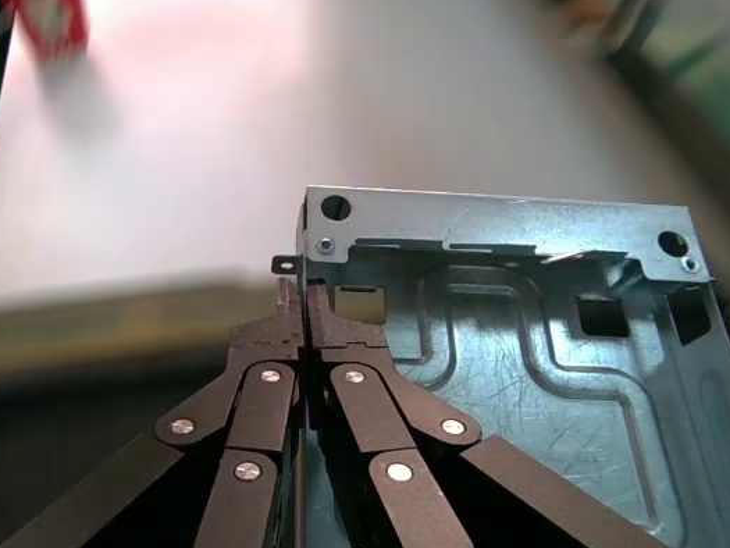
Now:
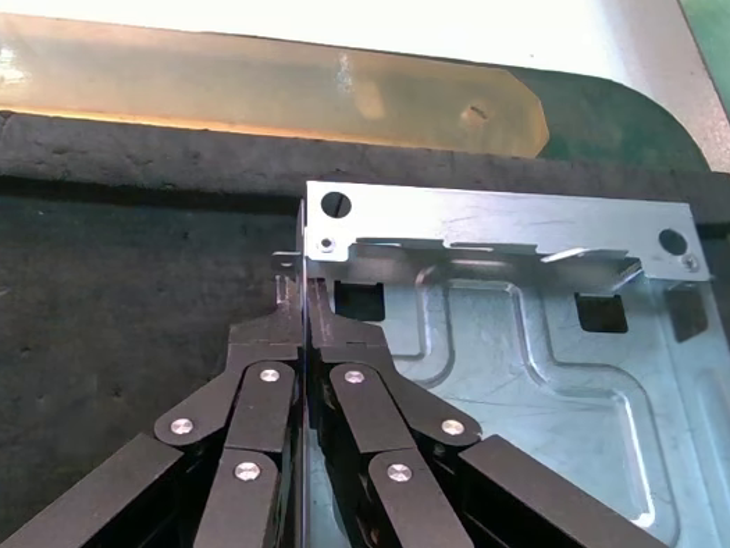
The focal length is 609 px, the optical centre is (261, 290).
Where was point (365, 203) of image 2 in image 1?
moved
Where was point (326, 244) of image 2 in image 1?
moved
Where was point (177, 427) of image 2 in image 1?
on the gripper
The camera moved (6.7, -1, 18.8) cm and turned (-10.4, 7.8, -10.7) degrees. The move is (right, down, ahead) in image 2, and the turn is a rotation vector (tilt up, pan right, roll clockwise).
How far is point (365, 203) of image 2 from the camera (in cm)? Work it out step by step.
Same point in image 1: it moved, so can't triangulate
Estimated depth: about 15.1 cm
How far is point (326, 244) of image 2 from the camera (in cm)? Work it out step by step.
Same point in image 1: it moved, so can't triangulate
Estimated depth: about 14.8 cm
